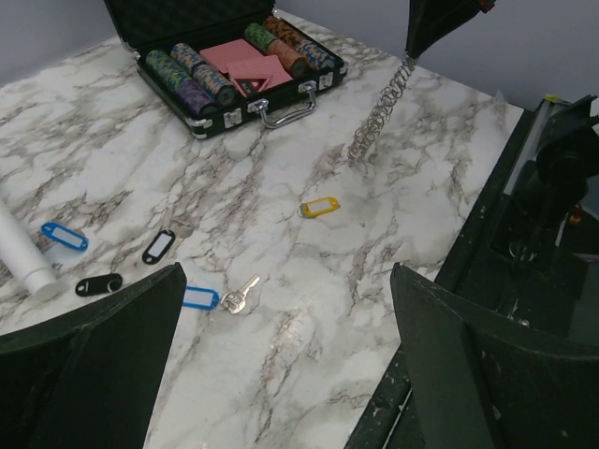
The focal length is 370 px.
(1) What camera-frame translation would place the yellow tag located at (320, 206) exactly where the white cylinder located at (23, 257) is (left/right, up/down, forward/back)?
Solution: Left by 12.2 inches / down by 2.3 inches / back by 4.2 inches
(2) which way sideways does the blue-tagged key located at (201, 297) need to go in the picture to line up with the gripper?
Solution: Right
